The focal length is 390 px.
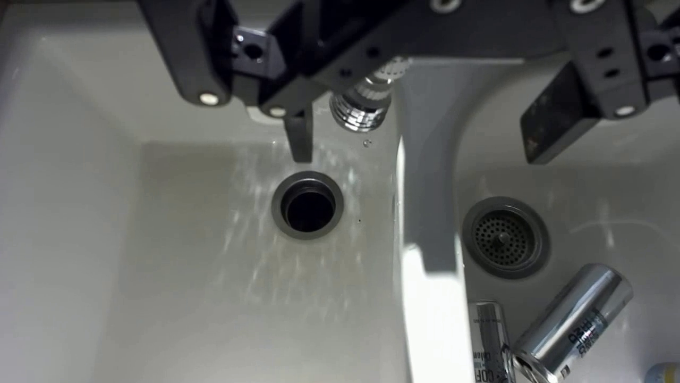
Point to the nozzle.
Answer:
(361, 109)

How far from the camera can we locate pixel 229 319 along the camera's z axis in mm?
336
